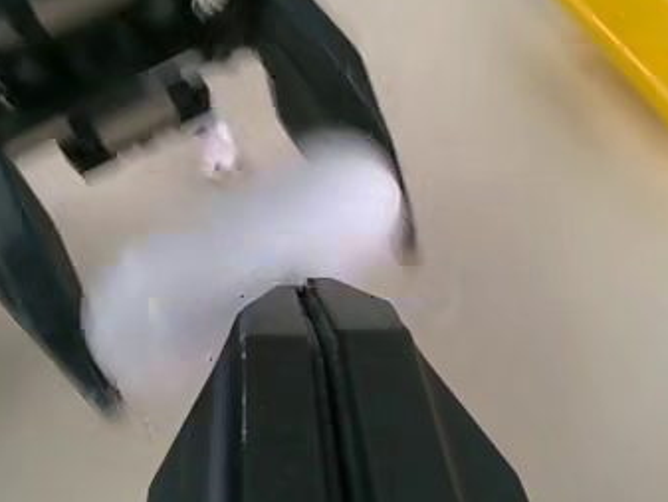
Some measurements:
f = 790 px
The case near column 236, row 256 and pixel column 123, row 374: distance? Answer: 2.6 centimetres
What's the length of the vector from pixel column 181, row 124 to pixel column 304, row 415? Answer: 12.7 centimetres
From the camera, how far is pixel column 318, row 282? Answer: 9.5 centimetres
